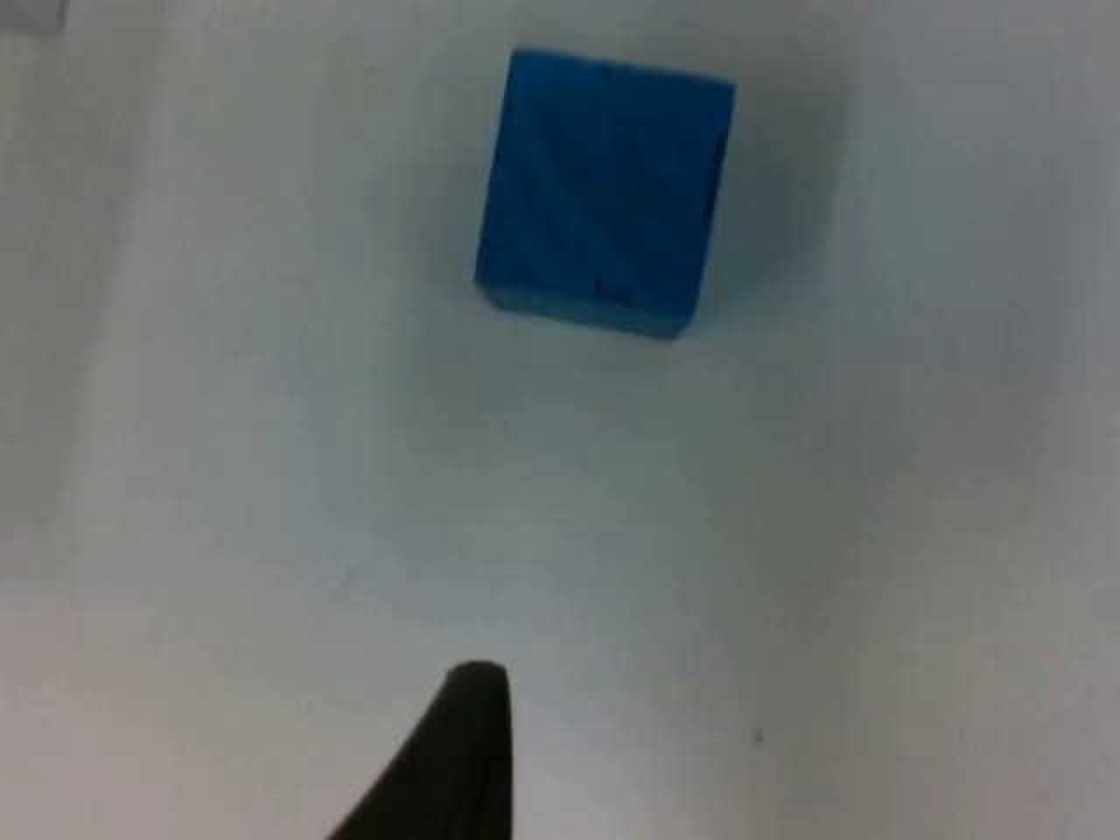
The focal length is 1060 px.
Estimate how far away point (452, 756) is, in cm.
9.3
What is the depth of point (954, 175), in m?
0.278
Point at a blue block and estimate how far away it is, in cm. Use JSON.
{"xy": [602, 189], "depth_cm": 22.5}
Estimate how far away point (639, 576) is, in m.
0.277
